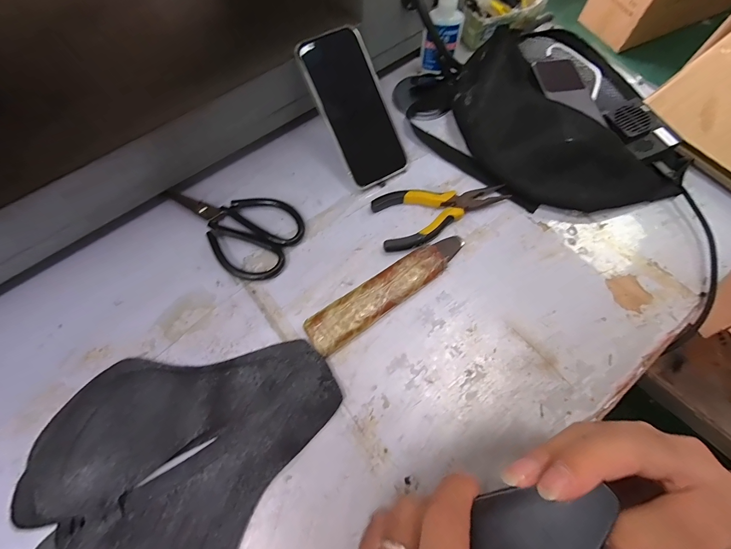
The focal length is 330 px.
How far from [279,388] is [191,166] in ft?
0.901

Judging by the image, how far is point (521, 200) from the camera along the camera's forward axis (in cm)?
38.5

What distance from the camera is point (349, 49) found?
0.368 m

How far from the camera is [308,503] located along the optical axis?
0.926 ft

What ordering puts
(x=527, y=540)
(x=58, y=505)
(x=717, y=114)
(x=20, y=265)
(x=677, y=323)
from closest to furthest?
(x=527, y=540) → (x=58, y=505) → (x=677, y=323) → (x=20, y=265) → (x=717, y=114)

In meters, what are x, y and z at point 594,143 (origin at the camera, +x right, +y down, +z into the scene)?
(0.254, -0.145, 0.369)

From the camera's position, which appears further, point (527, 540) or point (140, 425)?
point (140, 425)

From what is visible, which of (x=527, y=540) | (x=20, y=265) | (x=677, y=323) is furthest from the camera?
(x=20, y=265)

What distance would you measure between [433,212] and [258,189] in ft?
0.690

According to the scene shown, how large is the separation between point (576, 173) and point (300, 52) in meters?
0.335

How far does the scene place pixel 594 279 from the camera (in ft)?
1.159

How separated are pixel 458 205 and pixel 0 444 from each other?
19.56 inches

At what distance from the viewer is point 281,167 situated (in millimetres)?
414

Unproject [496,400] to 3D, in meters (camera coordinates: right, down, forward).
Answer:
(0.122, 0.117, 0.309)

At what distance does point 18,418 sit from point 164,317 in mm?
146

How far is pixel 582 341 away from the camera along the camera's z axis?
33.0 centimetres

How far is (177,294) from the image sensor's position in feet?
1.165

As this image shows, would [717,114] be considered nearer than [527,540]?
No

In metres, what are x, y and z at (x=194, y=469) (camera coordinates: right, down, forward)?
(-0.148, 0.167, 0.286)

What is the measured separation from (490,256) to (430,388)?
15.8 centimetres

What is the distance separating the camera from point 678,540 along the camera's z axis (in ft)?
0.500

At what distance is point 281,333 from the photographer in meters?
0.337

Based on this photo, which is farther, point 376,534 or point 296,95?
point 296,95
